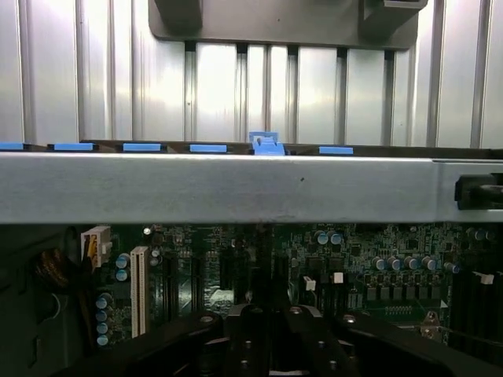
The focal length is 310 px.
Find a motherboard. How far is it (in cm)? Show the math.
Pixel: (159, 272)
Opposite edges: (96, 286), (452, 276)
Apparent size = sqrt((452 - 96)^2 + (286 - 276)^2) = 356 px
Actual size: about 27.4 cm
Distance from the camera = focal length * actual size / apparent size = 310 * 27.4 / 356 = 23.9 cm
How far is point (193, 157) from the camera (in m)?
0.075
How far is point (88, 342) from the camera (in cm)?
21.9
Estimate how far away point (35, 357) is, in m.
0.168
